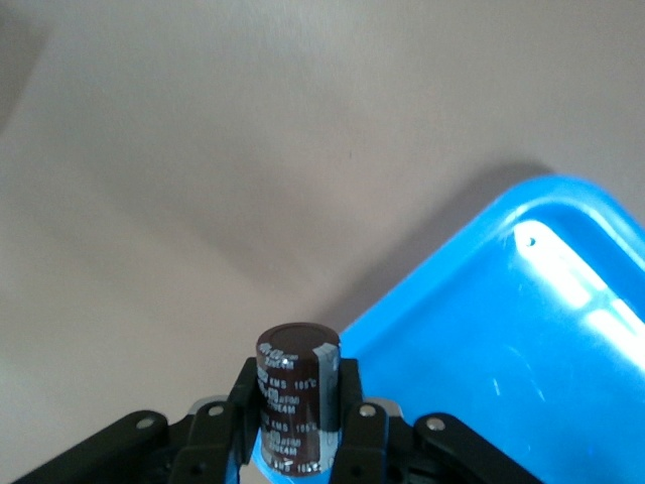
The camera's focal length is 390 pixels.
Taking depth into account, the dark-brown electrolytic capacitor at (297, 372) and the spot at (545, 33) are 21.2 centimetres apart.
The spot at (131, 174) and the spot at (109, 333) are 12.6 centimetres apart.
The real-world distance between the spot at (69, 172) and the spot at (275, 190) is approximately 15.7 centimetres.
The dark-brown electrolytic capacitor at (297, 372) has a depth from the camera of 12.7 centimetres.
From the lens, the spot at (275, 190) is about 25.1 centimetres away.
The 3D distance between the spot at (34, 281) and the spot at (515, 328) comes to 35.3 centimetres.
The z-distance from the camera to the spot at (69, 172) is 28.0 centimetres.
